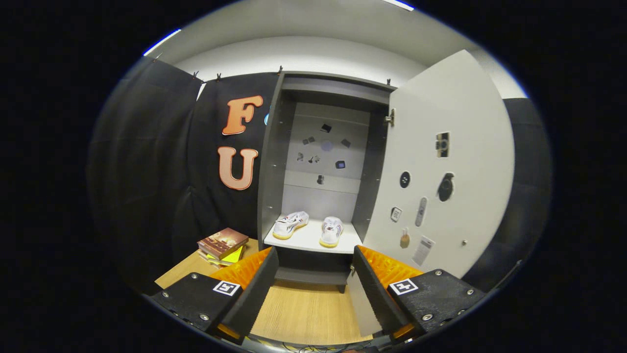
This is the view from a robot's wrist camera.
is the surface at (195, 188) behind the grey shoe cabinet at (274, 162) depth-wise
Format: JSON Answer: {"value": true}
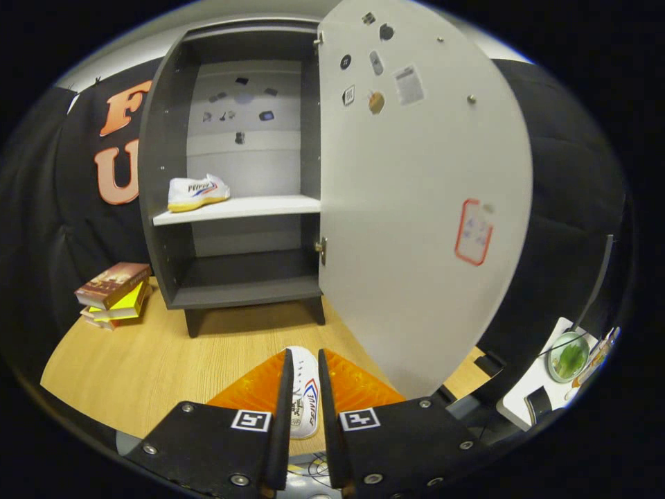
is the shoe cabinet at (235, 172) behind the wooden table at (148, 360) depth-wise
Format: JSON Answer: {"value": true}
